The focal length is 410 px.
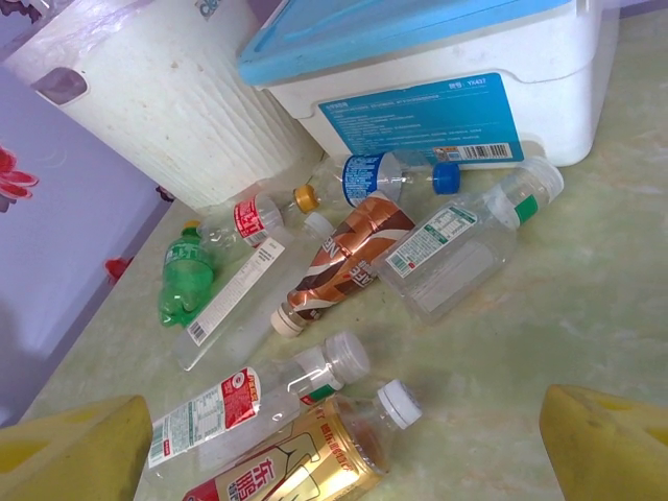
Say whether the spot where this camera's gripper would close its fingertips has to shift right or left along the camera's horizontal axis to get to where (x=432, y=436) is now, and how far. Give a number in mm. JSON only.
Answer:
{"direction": "right", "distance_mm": 67}

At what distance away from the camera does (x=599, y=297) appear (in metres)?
0.286

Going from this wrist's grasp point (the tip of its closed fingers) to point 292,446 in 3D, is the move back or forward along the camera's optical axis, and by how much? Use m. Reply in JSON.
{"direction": "forward", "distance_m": 0.175}

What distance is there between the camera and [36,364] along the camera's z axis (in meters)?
0.658

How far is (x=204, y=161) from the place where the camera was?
471 millimetres

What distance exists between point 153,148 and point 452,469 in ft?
1.406

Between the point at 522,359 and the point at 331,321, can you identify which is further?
the point at 331,321

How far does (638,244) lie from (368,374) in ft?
0.745

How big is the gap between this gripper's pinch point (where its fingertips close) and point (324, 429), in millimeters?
189

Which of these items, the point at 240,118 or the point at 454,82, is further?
the point at 240,118

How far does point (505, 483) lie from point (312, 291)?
0.210 meters

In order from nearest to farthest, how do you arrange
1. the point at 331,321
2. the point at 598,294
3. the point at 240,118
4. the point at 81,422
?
the point at 81,422, the point at 598,294, the point at 331,321, the point at 240,118

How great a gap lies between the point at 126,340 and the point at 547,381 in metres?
0.519

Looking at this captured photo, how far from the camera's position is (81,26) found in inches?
13.63

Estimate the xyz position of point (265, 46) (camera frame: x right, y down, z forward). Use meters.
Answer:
(-0.071, -0.204, 0.402)

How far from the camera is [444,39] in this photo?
284mm

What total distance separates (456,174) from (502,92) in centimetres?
9.1

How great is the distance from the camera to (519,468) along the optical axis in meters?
0.254

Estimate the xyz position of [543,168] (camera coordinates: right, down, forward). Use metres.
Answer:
(0.163, -0.065, 0.320)

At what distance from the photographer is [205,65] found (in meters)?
0.408

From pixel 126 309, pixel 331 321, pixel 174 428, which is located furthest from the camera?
pixel 126 309

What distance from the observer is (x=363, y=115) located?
0.397 metres

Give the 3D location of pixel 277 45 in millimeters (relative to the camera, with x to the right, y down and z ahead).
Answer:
(-57, -195, 382)

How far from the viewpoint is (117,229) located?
74.0 centimetres

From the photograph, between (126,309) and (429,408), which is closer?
(429,408)

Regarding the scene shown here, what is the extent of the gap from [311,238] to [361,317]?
10.0cm

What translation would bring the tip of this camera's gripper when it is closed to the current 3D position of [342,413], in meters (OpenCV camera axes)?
(0.002, 0.072, 0.177)
